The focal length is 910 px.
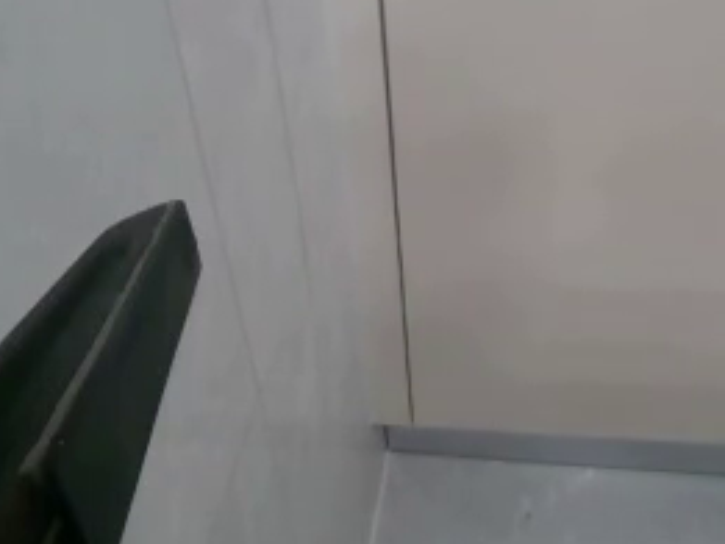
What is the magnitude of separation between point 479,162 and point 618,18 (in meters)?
0.129

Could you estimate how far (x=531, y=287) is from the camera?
2.113 feet

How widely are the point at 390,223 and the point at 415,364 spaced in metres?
0.149

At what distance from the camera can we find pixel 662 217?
0.585 metres

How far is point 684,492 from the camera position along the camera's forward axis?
0.829 meters

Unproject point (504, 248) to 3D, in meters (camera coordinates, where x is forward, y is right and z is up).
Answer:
(0.623, 0.101, 0.017)

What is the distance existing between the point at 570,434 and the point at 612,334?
124 millimetres

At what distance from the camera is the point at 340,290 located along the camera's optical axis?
0.593 metres

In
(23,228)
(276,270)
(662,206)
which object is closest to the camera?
(23,228)

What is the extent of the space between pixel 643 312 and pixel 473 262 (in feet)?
0.436

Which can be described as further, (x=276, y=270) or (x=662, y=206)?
(x=662, y=206)

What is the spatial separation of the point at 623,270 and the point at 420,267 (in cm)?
14.4

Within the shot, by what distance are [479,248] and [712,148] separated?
6.73 inches

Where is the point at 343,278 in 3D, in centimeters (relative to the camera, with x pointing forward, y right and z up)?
(60.1, -1.0, -0.4)

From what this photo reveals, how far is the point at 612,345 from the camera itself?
0.672 metres

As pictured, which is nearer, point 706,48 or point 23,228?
point 23,228

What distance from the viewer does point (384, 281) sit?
657mm

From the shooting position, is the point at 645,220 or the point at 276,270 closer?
the point at 276,270

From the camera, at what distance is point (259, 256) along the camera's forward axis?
1.355 feet

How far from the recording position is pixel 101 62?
0.257m

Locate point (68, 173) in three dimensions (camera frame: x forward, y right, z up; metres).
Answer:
(0.246, -0.075, 0.026)

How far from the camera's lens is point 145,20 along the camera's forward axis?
28.2 centimetres

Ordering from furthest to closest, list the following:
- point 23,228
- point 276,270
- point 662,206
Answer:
point 662,206
point 276,270
point 23,228
